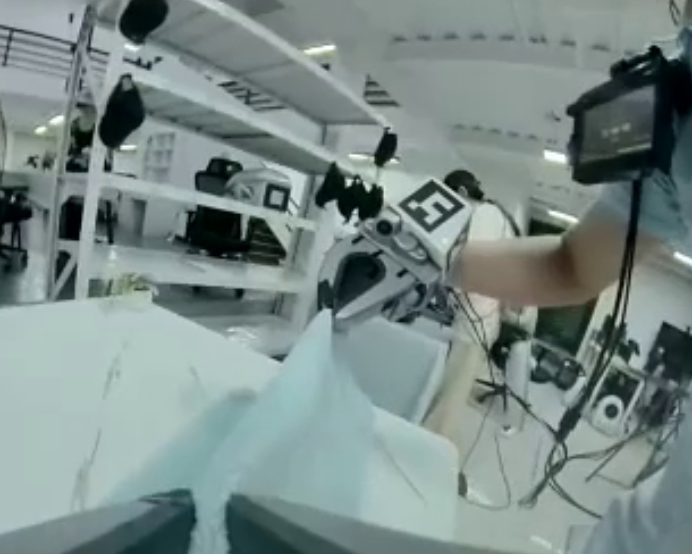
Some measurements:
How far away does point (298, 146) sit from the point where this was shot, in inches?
That's 74.8 in.
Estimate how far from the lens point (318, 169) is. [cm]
Roughly 251.0 cm.
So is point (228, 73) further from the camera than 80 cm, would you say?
yep
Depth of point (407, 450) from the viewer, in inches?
It's 17.3 in away.
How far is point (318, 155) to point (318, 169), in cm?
roughly 47.9 cm
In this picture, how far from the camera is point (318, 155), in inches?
The depth is 80.2 in.
